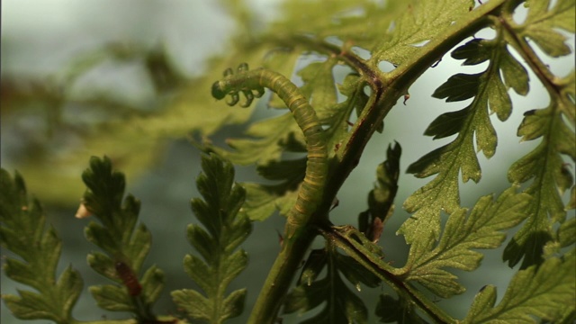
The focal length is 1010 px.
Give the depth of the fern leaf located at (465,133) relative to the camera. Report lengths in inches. approximately 3.7 inches
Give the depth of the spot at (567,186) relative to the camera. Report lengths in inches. approximately 3.6 inches
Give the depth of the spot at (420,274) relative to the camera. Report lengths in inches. approximately 3.7 inches
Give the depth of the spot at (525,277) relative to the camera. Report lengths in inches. approximately 3.4 inches
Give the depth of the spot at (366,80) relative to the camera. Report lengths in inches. approximately 3.8 inches
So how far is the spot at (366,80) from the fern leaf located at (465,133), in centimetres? approximately 1.1 centimetres
